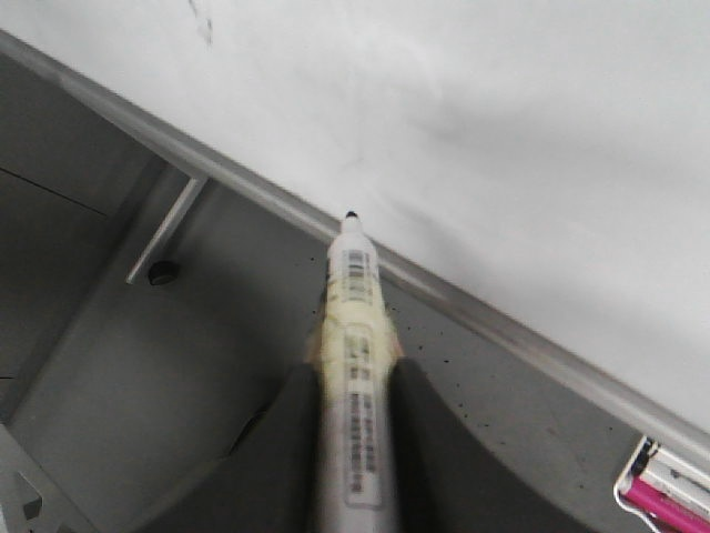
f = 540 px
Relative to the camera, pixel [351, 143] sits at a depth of 250 millimetres.
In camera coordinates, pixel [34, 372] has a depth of 1302 millimetres.
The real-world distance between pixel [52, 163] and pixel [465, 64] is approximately 1082 millimetres.
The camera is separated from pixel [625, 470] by 363 millimetres.
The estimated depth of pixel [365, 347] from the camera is 111 millimetres.
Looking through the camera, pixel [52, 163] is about 1063 millimetres away.
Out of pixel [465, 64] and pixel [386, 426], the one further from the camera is pixel [465, 64].
